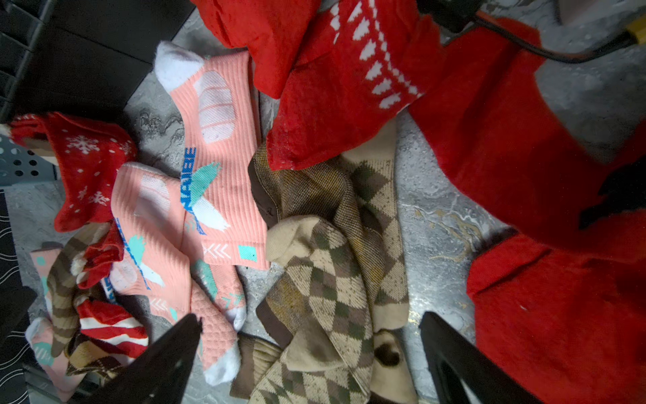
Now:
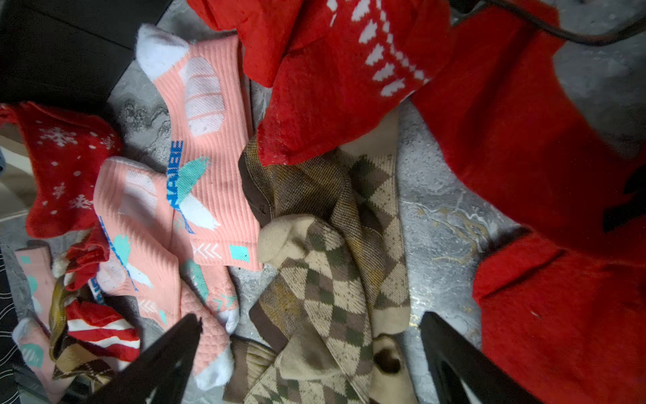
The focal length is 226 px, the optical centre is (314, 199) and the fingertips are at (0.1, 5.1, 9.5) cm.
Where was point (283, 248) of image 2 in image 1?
[290, 247]
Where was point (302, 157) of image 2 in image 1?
[308, 163]
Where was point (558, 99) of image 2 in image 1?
[540, 111]
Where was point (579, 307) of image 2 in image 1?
[563, 301]
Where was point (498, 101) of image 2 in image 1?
[486, 112]
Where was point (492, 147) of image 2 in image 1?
[482, 154]
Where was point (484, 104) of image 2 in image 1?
[474, 115]
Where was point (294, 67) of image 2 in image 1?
[301, 80]
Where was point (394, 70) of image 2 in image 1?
[391, 85]
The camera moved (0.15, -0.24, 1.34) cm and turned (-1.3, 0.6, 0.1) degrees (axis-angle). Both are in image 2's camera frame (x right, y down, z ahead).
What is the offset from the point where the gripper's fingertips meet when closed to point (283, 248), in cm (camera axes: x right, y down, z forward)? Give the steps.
Same point in image 1: (290, 247)
Lens distortion: small
Corrected for the turn = (290, 247) rotated by (1.3, -0.6, -0.1) degrees = (288, 242)
Parallax in y = 242 − 248 = -6 px, too small to triangulate
Depth by eye ≈ 15.9 cm
Right of the camera ≈ -2.1 cm
Down from the camera ≈ 3.2 cm
From the fingertips = (right, down, depth) − fingertips = (-2.1, 3.2, 15.9) − (0.1, 5.1, 9.5) = (-2.2, -1.9, 6.4) cm
If I closed now, would that point be between the fingertips? no
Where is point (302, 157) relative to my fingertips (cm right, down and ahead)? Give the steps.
Same point in image 1: (308, 163)
Lens distortion: small
Corrected for the turn = (308, 163) rotated by (1.3, -0.6, -0.1) degrees = (306, 158)
Parallax in x = 306 − 302 = 4 px, too small to triangulate
Depth by eye ≈ 15.4 cm
Right of the camera ≈ -0.8 cm
Down from the camera ≈ -2.6 cm
From the fingertips = (right, down, depth) − fingertips = (-0.8, -2.6, 15.4) − (0.1, 5.1, 9.5) = (-0.9, -7.7, 5.9) cm
If I closed now, would that point be between the fingertips? no
